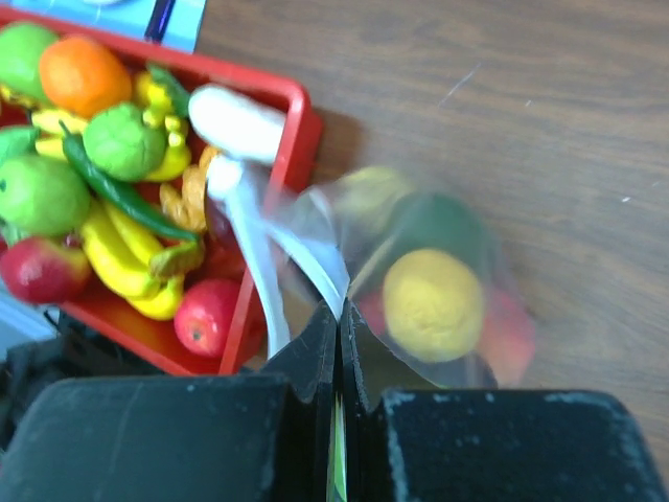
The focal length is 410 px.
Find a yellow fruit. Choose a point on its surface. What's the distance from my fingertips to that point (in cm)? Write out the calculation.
Where the fingertips would meet: pixel (338, 307), depth ~ 14.9 cm
Yellow fruit: pixel (123, 274), depth ~ 41.7 cm
Ahead = object depth - fingertip depth = 41.7 - 14.9 = 26.8 cm
Right of the fingertips ~ -22.2 cm
Down from the fingertips ~ -0.1 cm
Straight-line distance = sqrt(ahead**2 + right**2 + down**2) = sqrt(26.8**2 + (-22.2)**2 + (-0.1)**2) = 34.8 cm
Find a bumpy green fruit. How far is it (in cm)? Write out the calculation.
Location: (45, 199)
Edges: (44, 157), (44, 235)
Size in the image = 235 - 157 = 78 px
Physical size ~ 7.5 cm
Distance from the camera = focal length * physical size / size in the image = 410 * 7.5 / 78 = 39.4 cm
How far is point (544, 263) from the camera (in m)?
0.338
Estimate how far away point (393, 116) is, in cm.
37.2
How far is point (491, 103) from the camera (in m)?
0.340
